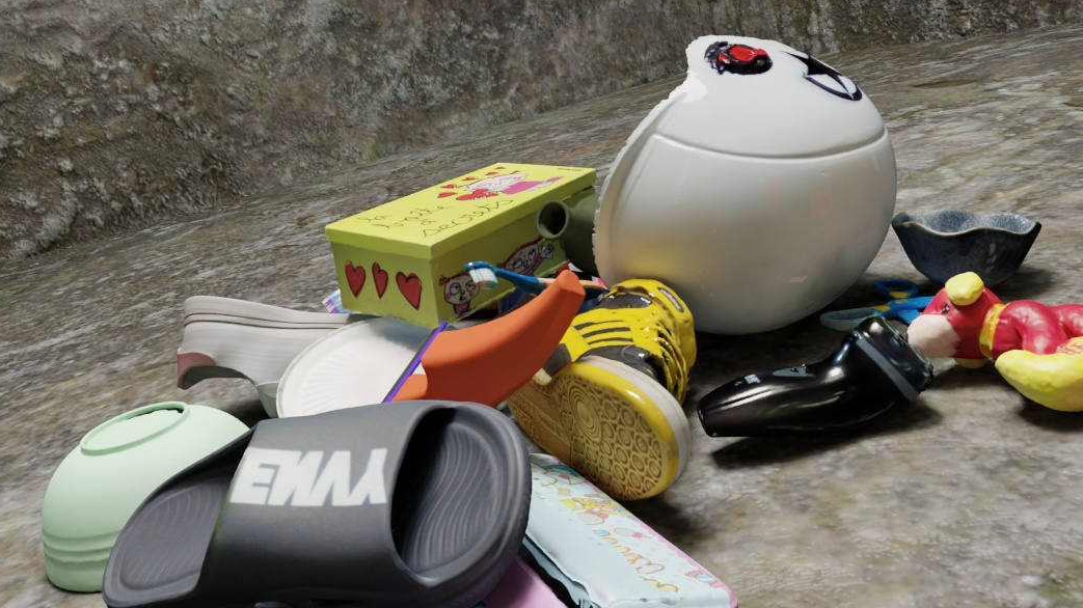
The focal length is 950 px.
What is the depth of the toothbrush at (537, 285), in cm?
63.9
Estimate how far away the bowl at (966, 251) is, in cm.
75.1
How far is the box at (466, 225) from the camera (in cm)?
81.8
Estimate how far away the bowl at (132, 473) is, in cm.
63.4
